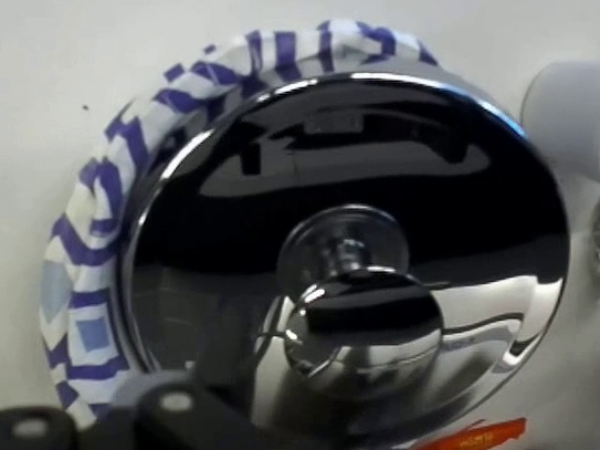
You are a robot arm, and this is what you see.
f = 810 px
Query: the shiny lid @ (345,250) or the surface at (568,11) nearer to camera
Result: the shiny lid @ (345,250)
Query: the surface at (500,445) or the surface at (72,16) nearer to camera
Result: the surface at (72,16)
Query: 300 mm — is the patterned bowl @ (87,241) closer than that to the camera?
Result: yes
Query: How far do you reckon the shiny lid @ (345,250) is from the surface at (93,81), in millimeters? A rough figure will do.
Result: 85 mm
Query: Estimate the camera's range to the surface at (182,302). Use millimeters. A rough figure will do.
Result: 209 mm
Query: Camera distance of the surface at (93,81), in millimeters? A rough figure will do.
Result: 228 mm
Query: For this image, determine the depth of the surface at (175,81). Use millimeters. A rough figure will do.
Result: 198 mm
